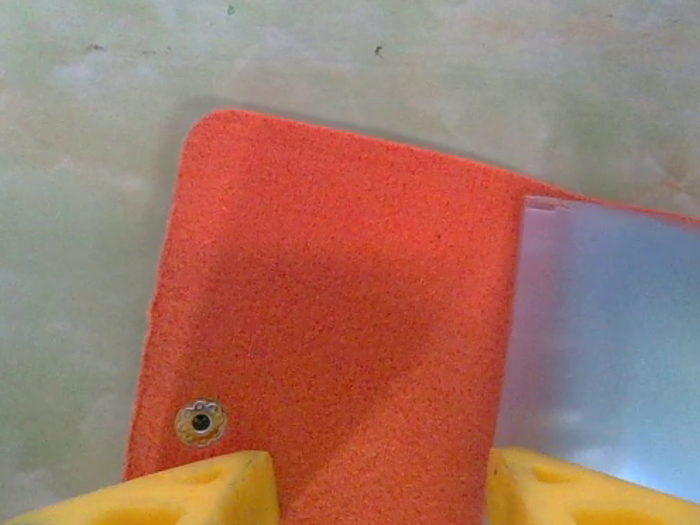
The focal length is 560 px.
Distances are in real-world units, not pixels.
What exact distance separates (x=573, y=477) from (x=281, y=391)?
0.046m

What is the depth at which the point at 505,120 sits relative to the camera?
113 millimetres

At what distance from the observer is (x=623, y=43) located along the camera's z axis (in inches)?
4.81

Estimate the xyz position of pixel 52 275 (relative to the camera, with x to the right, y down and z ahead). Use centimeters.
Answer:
(-4.8, 0.2, 9.2)

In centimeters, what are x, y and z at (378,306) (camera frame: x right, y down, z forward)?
(0.5, 0.8, 9.7)

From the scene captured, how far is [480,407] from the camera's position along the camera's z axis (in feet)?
0.322

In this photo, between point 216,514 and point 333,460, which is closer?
point 216,514

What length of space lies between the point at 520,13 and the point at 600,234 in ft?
0.165

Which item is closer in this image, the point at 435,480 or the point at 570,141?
the point at 435,480

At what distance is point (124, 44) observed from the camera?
98 millimetres

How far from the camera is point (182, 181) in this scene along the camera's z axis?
0.319 feet

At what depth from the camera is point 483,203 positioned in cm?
10.4

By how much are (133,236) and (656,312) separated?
0.100 metres

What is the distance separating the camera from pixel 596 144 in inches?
4.63

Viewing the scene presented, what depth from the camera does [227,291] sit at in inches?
3.64

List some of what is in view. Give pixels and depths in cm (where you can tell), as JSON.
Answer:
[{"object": "clear plastic sleeve", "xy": [638, 354]}, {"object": "small metal snap stud", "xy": [202, 421], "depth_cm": 9.0}]

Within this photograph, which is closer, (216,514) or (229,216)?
(216,514)

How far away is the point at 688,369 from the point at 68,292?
0.117 meters
